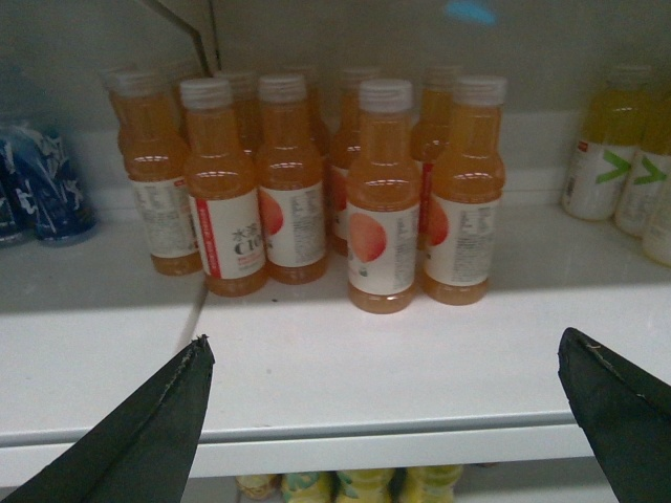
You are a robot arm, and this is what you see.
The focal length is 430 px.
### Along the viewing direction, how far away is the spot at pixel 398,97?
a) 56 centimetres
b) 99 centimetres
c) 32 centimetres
c)

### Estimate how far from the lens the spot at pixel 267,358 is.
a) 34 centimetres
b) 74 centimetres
a)

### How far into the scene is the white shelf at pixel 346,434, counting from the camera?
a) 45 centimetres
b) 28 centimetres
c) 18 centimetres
b)

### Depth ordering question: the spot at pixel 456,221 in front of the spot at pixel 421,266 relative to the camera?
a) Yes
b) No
a)

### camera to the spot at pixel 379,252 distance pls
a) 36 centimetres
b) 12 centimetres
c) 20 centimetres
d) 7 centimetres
a)

